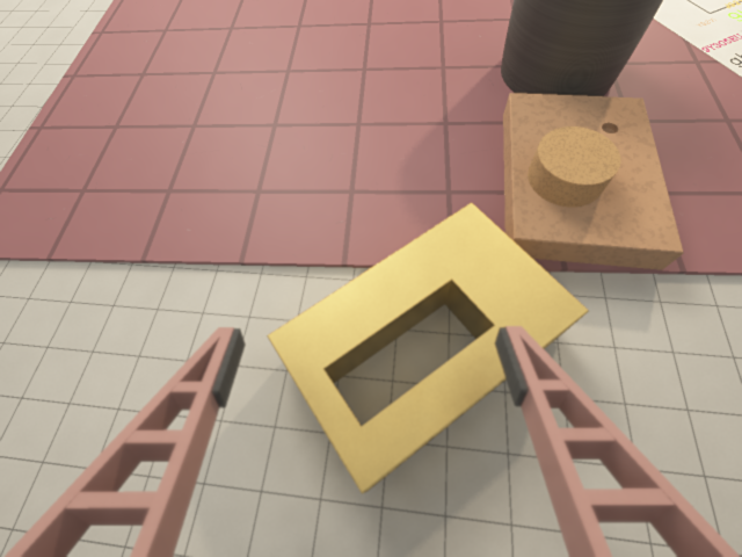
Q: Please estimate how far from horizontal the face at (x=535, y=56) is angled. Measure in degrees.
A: 88
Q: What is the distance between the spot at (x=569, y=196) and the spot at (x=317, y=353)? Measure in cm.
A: 12.3
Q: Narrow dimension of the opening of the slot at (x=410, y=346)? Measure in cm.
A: 2.3
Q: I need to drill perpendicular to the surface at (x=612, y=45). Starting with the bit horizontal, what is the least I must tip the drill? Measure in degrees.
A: 1
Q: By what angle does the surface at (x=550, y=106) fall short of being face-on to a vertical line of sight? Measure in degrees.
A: 0
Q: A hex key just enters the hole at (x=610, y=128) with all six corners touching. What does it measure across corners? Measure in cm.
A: 0.8
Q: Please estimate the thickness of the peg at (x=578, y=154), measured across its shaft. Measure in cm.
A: 3.3
